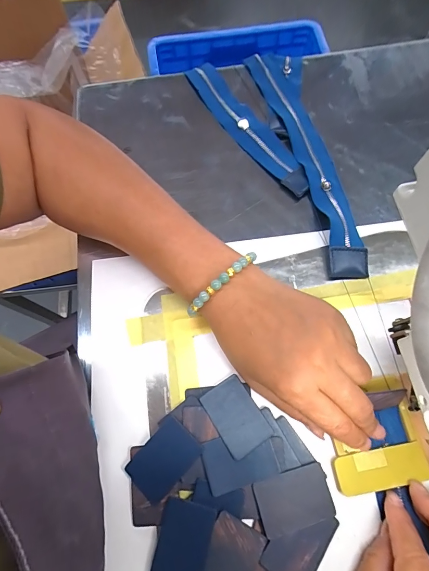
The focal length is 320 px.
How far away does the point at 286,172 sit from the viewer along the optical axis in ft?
1.040

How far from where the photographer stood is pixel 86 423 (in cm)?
20.7

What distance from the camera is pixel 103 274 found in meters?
0.289

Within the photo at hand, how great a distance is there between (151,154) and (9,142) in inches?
5.04

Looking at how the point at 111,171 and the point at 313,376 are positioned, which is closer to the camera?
the point at 313,376

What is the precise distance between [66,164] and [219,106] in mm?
191

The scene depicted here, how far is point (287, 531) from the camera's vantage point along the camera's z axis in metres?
0.214

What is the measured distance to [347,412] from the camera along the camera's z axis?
0.198 metres

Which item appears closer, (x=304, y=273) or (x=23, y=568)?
(x=23, y=568)

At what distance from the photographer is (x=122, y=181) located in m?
0.253

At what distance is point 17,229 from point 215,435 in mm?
435

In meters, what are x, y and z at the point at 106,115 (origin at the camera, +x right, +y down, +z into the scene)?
(-0.121, -0.190, 0.354)

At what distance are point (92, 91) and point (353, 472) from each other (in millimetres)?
451

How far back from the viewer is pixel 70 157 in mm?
253

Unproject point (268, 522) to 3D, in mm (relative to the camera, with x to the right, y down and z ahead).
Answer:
(37, 162, 216)

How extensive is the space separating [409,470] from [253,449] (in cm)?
10.9

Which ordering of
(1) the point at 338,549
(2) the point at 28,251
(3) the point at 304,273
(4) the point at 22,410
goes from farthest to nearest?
(2) the point at 28,251 → (3) the point at 304,273 → (1) the point at 338,549 → (4) the point at 22,410

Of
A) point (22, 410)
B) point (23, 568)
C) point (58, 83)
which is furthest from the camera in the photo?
point (58, 83)

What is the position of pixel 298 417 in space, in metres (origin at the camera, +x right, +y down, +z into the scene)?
(0.060, 0.095, 0.226)

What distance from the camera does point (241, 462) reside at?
8.93 inches

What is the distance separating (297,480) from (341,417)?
2.62 inches

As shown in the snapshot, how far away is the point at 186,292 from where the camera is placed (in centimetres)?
23.6

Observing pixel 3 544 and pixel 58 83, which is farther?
pixel 58 83
